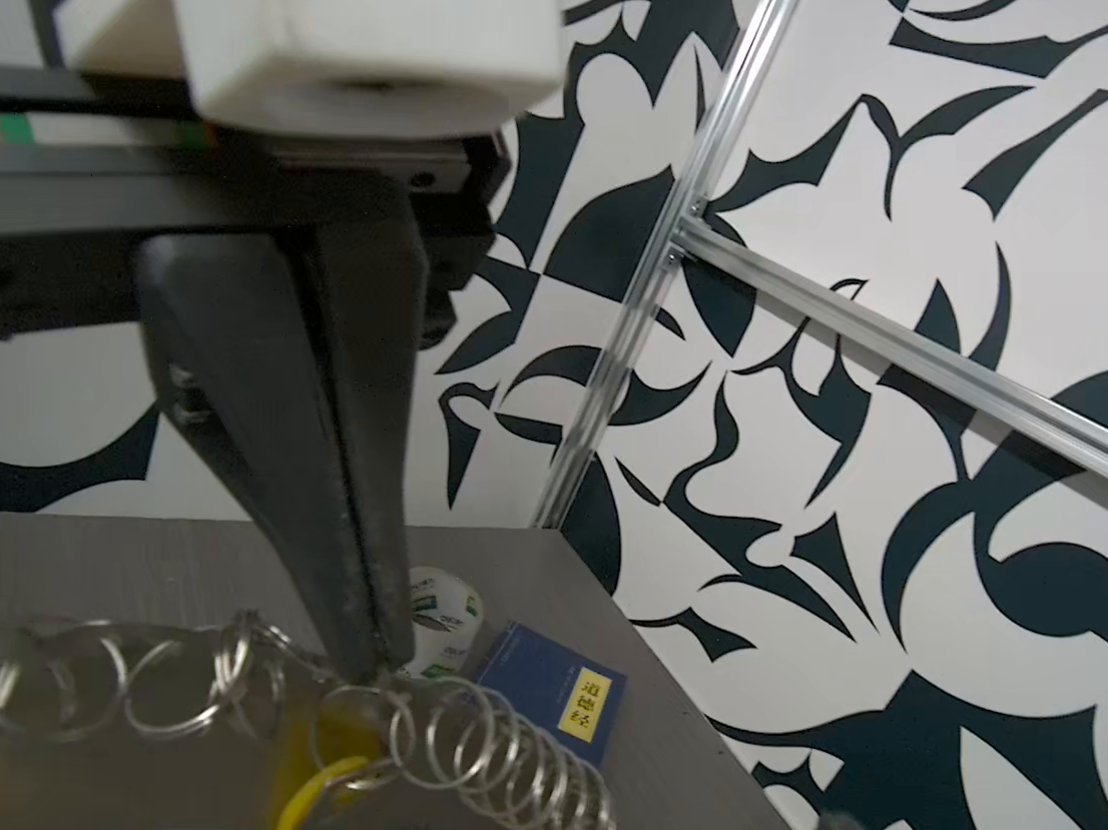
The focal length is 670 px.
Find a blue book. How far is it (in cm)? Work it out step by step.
Position in the image: (558, 688)
Edges: (492, 651), (614, 722)
Size in the image = √((614 - 492)² + (722 - 651)²) = 141 px
True size ≈ 12.7 cm
Distance = focal length × true size / size in the image = 670 × 12.7 / 141 = 60.3 cm
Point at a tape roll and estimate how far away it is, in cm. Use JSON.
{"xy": [444, 596], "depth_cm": 62.8}
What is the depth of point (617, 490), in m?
0.890
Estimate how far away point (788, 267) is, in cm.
72.9
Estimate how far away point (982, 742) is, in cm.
55.8
